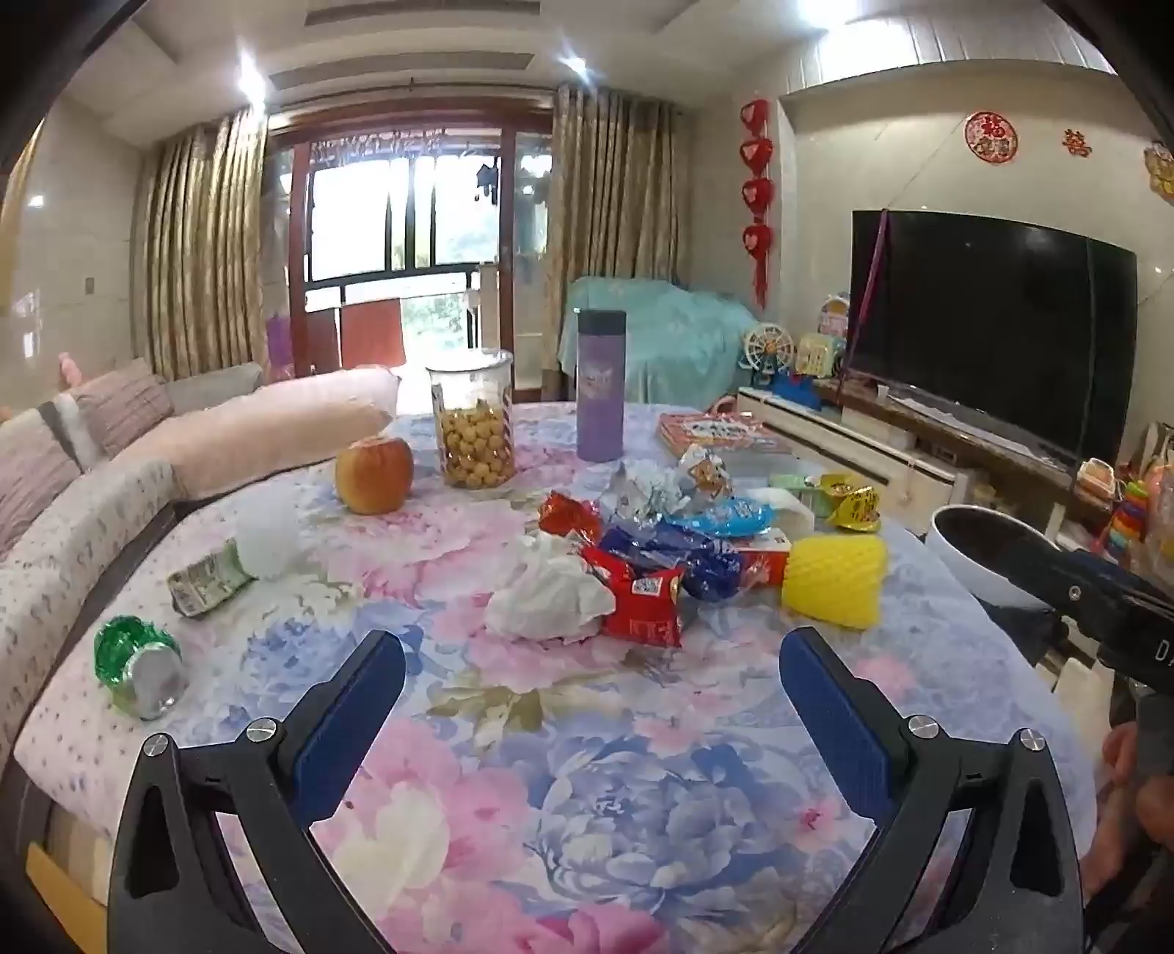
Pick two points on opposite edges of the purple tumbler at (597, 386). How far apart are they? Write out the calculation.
Real span ~ 5.9 cm
Endpoints: (577, 386), (624, 386)
Span in pixels = 624 - 577 = 47 px
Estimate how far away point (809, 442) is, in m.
1.626
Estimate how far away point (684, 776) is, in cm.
19.7
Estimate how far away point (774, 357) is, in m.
1.867
